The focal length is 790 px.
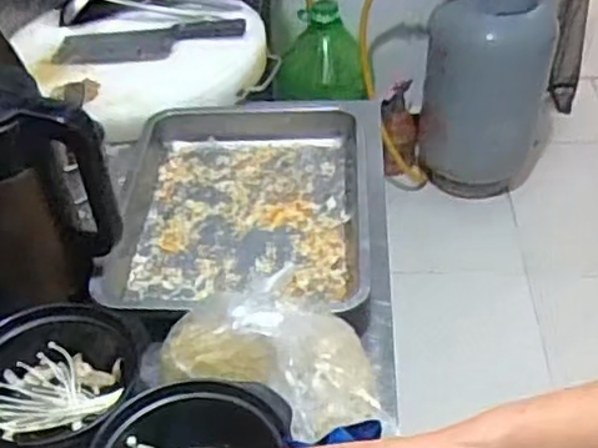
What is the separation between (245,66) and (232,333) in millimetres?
624

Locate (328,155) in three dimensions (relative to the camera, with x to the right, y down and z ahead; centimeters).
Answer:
(3.9, -8.9, 104.3)

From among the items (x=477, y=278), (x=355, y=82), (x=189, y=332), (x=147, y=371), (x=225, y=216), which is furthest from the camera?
(x=355, y=82)

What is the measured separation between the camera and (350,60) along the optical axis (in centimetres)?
212.2

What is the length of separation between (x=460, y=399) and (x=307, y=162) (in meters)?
1.206

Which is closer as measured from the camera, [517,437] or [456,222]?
[517,437]

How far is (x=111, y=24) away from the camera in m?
1.287

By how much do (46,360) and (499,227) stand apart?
154.5 centimetres

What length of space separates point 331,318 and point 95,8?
81.1cm

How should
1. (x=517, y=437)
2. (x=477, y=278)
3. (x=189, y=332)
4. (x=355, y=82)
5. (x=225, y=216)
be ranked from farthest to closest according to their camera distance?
(x=355, y=82), (x=477, y=278), (x=225, y=216), (x=189, y=332), (x=517, y=437)

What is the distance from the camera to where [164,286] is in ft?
2.836

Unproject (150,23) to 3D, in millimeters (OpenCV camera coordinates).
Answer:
(-235, -315, 1268)

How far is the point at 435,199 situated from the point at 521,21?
0.485m

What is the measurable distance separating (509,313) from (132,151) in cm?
125.7

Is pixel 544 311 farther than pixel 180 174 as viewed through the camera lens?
Yes

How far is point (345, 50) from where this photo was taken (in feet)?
6.852

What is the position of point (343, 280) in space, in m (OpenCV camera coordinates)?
(0.049, 0.062, 0.862)

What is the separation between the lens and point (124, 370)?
2.476 feet

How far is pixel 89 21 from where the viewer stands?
4.255ft

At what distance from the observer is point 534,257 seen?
203.1 centimetres

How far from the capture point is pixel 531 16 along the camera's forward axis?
1.960 m

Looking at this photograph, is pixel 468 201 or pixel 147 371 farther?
pixel 468 201

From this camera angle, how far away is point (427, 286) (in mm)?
1991
